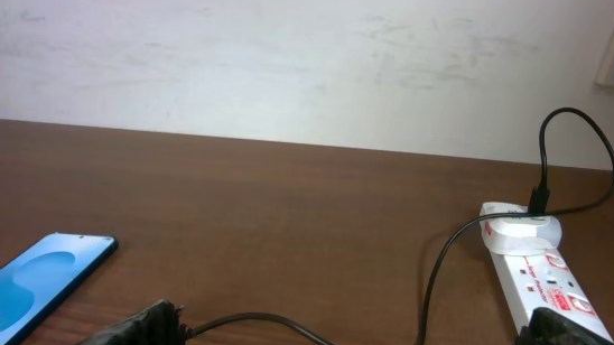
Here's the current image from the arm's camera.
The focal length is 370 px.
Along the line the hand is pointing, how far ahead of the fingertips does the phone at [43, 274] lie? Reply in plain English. Around 18.3 centimeters to go.
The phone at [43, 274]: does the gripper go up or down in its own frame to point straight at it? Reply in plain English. The gripper should go down.
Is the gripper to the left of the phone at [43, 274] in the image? no
